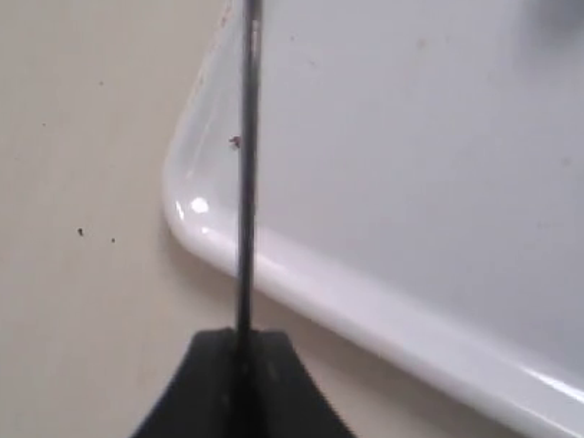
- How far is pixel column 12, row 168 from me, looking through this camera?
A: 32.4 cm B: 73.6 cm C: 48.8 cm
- A
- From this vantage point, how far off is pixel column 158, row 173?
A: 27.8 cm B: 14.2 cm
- A
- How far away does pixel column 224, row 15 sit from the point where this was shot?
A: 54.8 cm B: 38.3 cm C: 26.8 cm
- C
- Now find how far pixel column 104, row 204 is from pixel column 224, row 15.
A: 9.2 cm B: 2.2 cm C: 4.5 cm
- A
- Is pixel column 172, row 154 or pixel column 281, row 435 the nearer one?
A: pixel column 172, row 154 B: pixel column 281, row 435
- B
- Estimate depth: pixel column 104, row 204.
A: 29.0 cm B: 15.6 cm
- A
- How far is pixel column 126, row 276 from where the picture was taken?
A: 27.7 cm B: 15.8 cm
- A
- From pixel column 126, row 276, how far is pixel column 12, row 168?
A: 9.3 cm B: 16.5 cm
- A
